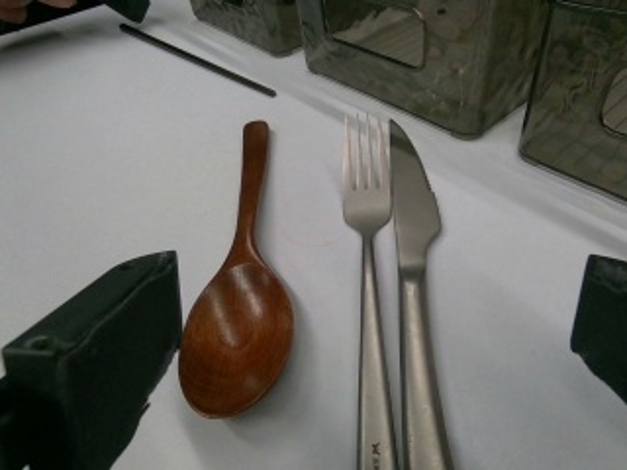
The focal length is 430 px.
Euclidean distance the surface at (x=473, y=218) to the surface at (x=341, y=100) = 13.0 cm.
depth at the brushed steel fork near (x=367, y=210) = 20.3 cm.
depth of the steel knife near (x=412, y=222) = 19.2 cm.
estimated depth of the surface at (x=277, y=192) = 22.4 cm.
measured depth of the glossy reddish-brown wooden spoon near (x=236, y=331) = 15.5 cm.
